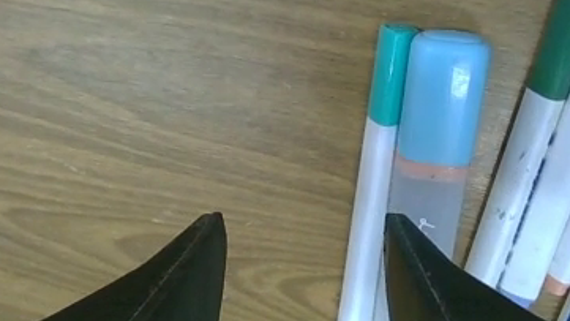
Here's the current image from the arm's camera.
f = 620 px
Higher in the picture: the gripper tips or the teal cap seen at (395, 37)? In the picture, the teal cap seen at (395, 37) appears higher than the gripper tips.
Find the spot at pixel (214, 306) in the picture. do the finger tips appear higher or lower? In the picture, the finger tips appear higher than the spot at pixel (214, 306).
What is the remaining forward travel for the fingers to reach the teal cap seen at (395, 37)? About 6.4 cm, forward only.
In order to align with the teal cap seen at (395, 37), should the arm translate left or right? My answer: right.
